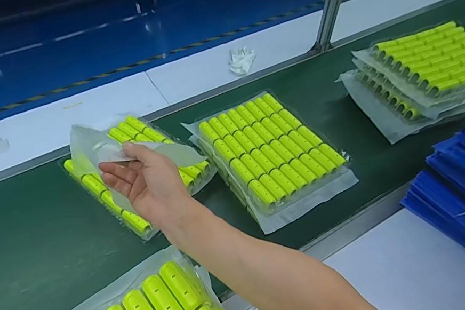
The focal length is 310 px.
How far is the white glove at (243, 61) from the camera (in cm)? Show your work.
Endpoints: (242, 46), (242, 76)
True size ≈ 12.2 cm
Size in pixels = 76 - 46 = 30 px
Distance = focal length × true size / size in pixels = 310 × 12.2 / 30 = 126.1 cm
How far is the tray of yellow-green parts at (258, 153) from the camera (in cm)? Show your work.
Endpoints: (180, 123), (358, 181)
True size ≈ 51.0 cm
Size in pixels = √((358 - 180)² + (181 - 123)²) = 187 px
Distance = focal length × true size / size in pixels = 310 × 51.0 / 187 = 84.5 cm
